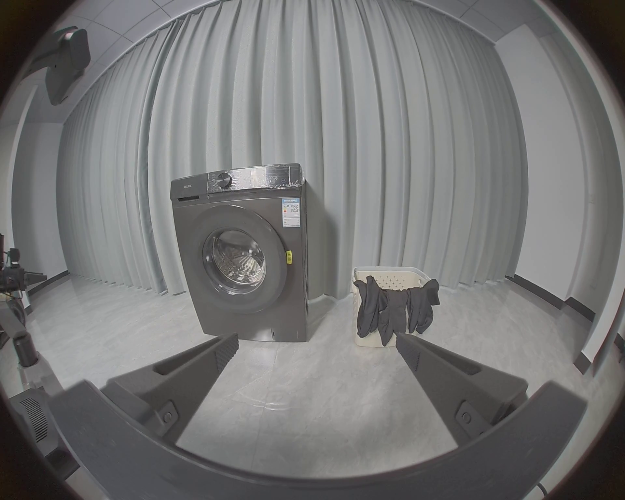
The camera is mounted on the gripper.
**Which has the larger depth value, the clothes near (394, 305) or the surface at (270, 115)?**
The surface at (270, 115).

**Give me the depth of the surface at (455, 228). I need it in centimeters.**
109.7 centimeters.

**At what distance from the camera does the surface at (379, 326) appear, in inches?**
26.6 inches.

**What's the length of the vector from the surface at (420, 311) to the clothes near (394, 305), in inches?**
5.4 inches.

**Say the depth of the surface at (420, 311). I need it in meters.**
0.615 meters.

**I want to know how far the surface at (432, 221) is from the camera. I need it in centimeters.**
109.8 centimeters.

